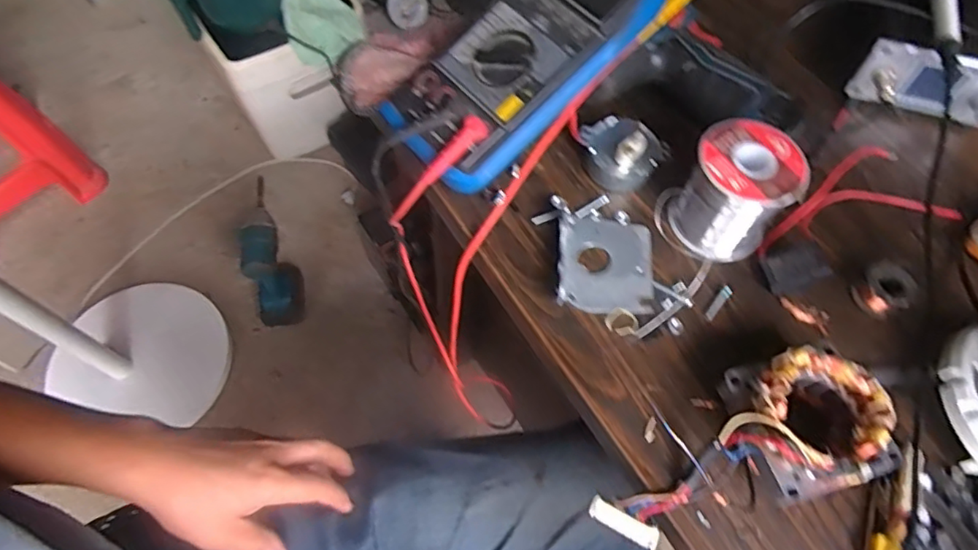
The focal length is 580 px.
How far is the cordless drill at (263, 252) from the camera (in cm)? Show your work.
Edge pixels: (256, 186), (305, 310)
True size ≈ 25.0 cm
Size in the image = √((305 - 256)² + (310 - 186)²) = 133 px
Distance = focal length × true size / size in the image = 580 × 25.0 / 133 = 109.0 cm
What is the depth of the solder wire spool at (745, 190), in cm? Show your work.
Edge pixels: (788, 135), (683, 249)
True size ≈ 10.2 cm
Size in the image = √((788 - 683)² + (249 - 135)²) = 155 px
Distance = focal length × true size / size in the image = 580 × 10.2 / 155 = 38.2 cm
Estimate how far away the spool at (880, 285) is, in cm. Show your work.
Edge pixels: (904, 268), (867, 314)
True size ≈ 3.8 cm
Size in the image = √((904 - 867)² + (314 - 268)²) = 59 px
Distance = focal length × true size / size in the image = 580 × 3.8 / 59 = 37.4 cm
